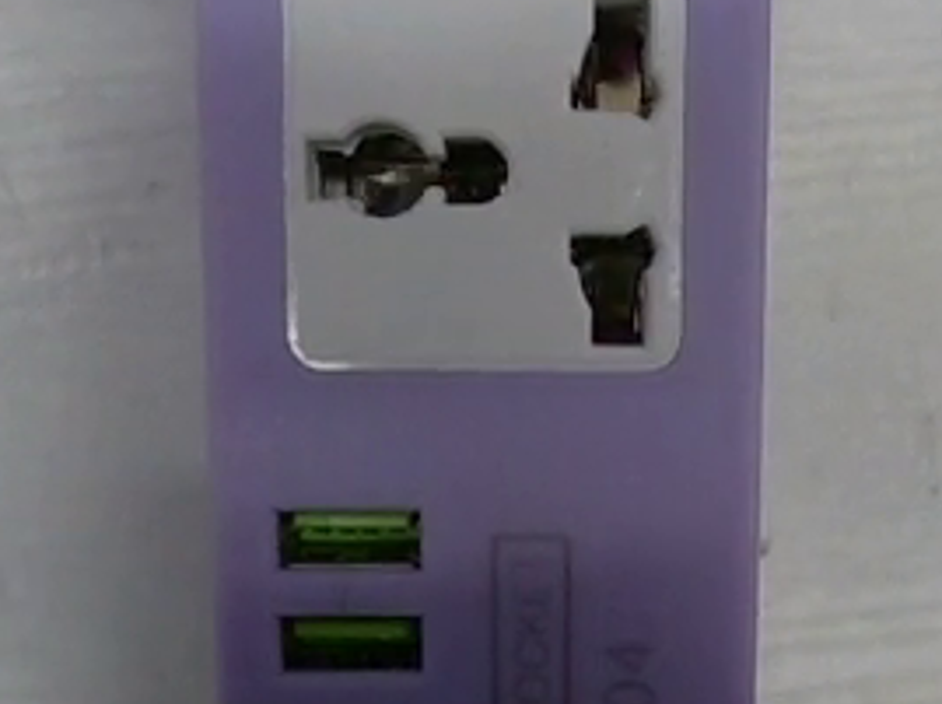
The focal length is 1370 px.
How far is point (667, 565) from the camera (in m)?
0.12
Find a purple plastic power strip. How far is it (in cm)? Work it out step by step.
Location: (586, 583)
Endpoints: (211, 343), (761, 343)
Apparent size = 761 - 211 = 550 px
Real size ~ 4.8 cm
Distance = focal length * real size / apparent size = 1370 * 4.8 / 550 = 12.0 cm
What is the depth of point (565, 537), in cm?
12.2
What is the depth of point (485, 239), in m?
0.12
